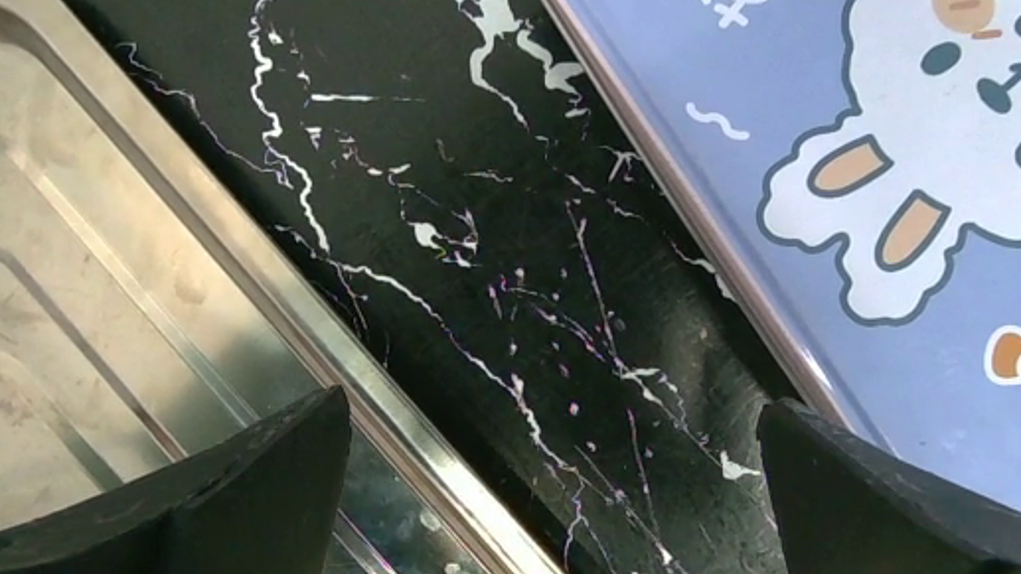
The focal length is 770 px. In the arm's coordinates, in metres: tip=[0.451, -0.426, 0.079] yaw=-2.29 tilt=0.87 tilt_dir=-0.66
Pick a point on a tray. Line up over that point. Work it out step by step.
Tray: pixel (119, 316)
Going straight down, the gripper lands at: (575, 383)
Gap right in the picture ≈ -0.131 m
Gap up in the picture ≈ 0.018 m
Picture right, in the arm's axes = (cos(yaw), sin(yaw)) = (cos(-2.29), sin(-2.29)) = (-0.659, -0.752)
Picture up, in the arm's axes = (-sin(yaw), cos(yaw)) = (0.752, -0.659)
Move = gap right × picture right + gap up × picture up = -0.131 × (-0.659, -0.752) + 0.018 × (0.752, -0.659) = (0.100, 0.087) m
Goal = tip + move = (0.451, -0.426) + (0.100, 0.087) = (0.551, -0.339) m
Length of the move = √(0.100² + 0.087²) = 0.133 m
Lined up before the move (within 0.02 m)? 0.133 ≥ 0.02, so no
